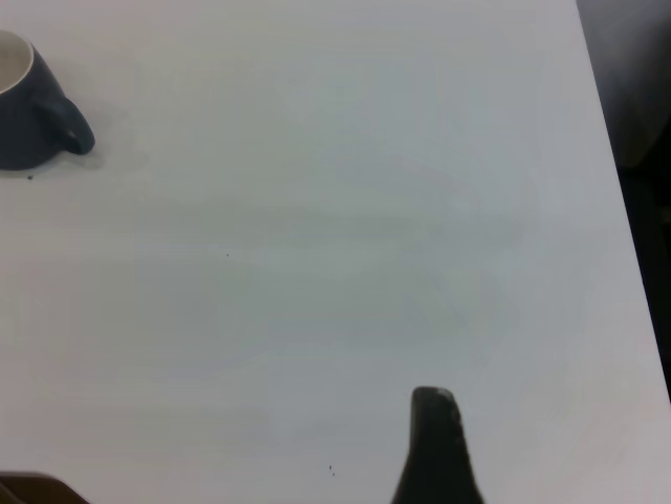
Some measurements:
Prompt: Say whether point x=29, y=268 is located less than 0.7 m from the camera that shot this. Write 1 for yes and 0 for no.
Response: 1

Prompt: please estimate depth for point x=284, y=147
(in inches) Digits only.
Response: 23.0

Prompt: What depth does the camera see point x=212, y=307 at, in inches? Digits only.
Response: 19.9

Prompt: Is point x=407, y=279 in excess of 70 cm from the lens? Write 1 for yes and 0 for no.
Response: 0

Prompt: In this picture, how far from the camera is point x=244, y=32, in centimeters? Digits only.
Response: 65.3

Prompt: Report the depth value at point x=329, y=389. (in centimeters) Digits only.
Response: 47.6

